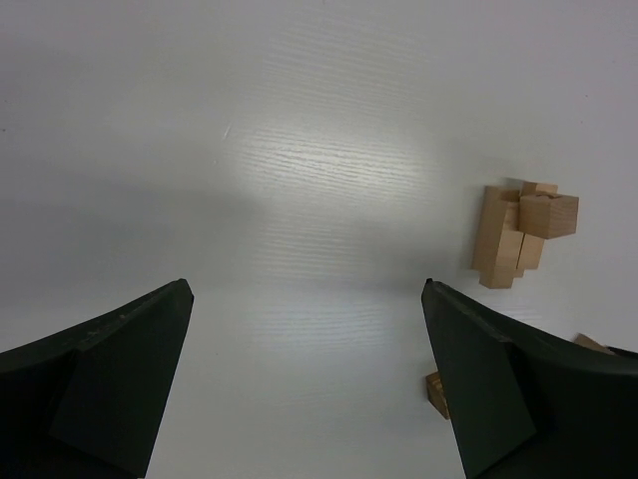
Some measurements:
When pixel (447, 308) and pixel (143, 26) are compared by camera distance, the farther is pixel (143, 26).
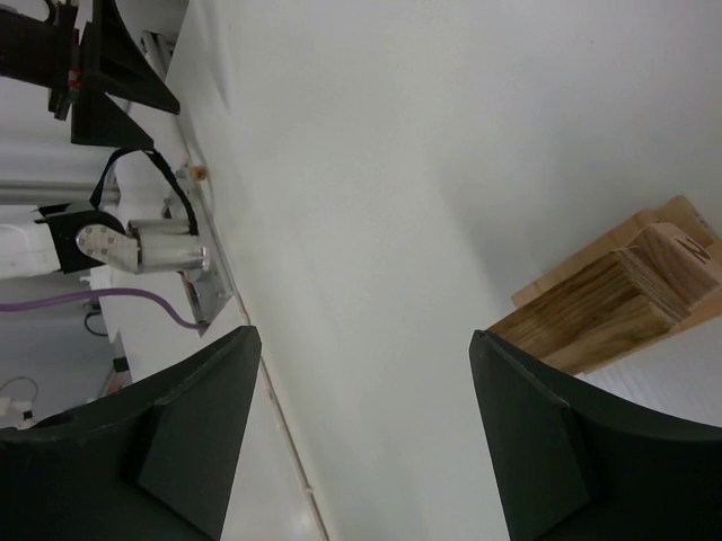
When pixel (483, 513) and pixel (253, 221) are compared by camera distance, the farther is pixel (253, 221).
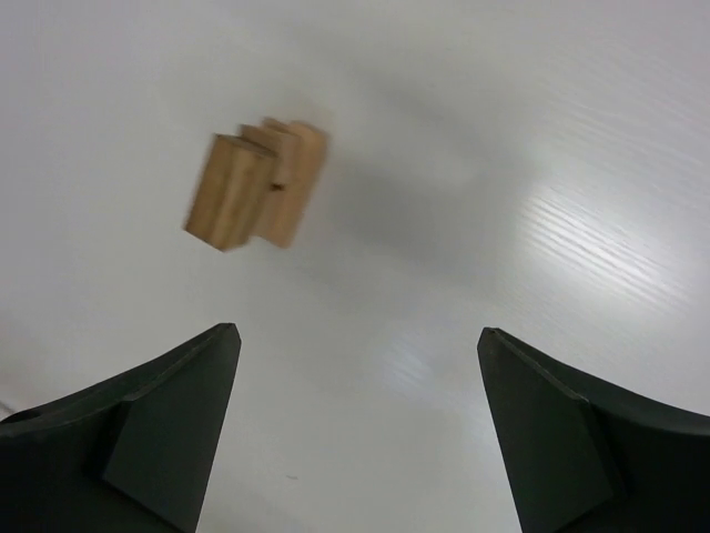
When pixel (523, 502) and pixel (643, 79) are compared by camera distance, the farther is pixel (643, 79).
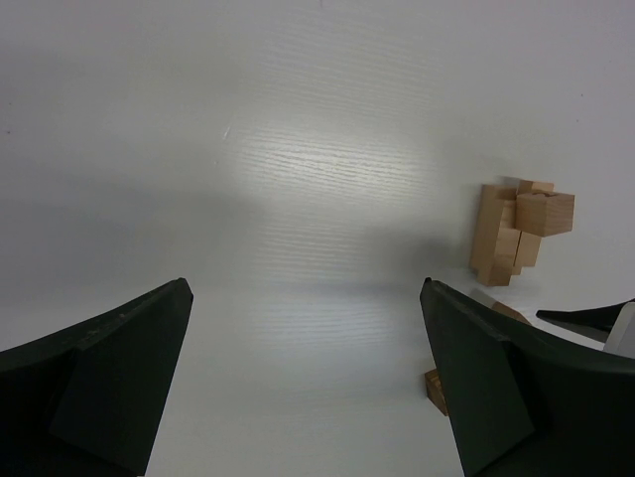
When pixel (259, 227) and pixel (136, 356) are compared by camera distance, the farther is pixel (259, 227).
